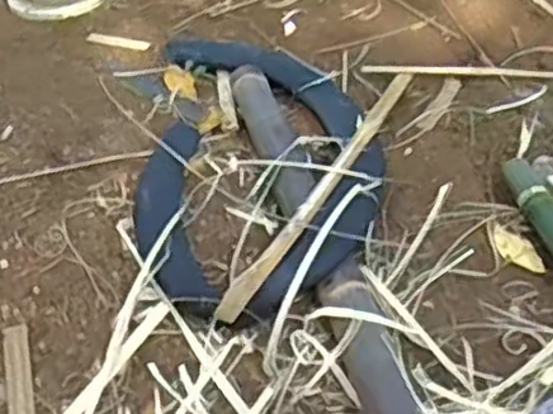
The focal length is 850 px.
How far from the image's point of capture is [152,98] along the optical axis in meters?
1.426

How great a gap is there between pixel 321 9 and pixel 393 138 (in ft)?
1.411

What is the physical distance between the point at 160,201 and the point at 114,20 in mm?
595

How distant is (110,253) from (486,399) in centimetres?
51.7

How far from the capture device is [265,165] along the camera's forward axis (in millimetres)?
1234

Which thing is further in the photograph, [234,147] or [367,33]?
[367,33]

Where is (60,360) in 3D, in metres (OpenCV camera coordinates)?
(-0.262, 0.186, 1.027)

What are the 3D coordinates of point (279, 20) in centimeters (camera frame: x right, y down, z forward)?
(0.6, -36.4, 163.8)

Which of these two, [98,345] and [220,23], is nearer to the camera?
[98,345]

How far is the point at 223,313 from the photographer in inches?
38.54

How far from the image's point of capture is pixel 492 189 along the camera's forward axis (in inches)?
48.26

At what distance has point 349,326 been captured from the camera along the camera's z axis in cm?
99.9

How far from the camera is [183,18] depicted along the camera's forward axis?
1649 millimetres

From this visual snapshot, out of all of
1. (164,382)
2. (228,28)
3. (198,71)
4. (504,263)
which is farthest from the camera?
(228,28)

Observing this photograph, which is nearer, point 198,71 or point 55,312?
point 55,312

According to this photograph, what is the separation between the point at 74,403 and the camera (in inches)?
38.64

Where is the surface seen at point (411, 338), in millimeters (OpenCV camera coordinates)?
(159, 155, 1007)

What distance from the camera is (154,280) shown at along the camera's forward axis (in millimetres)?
1101

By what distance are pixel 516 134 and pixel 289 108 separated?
368 mm

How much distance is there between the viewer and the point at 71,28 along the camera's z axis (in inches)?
64.39

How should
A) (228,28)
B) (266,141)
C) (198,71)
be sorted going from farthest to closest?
(228,28)
(198,71)
(266,141)

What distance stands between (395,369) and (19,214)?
0.558 meters

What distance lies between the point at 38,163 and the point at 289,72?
1.470 feet
